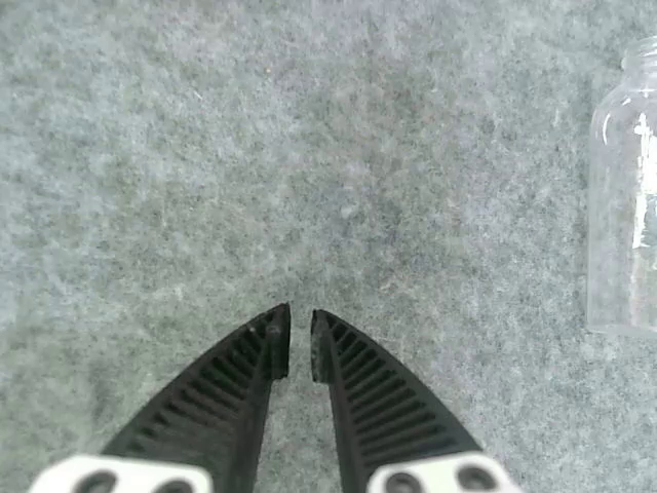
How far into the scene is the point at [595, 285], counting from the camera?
Looks like 182 millimetres.
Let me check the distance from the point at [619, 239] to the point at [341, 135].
roughly 123 millimetres
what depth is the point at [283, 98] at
Approximately 150 millimetres.
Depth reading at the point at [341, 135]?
About 154 millimetres from the camera.
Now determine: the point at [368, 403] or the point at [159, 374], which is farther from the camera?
The point at [159, 374], by depth.
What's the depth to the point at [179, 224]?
Close to 135 millimetres.
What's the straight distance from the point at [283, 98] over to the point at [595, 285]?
roughly 138 millimetres
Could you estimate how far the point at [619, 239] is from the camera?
Roughly 188 millimetres from the viewpoint.
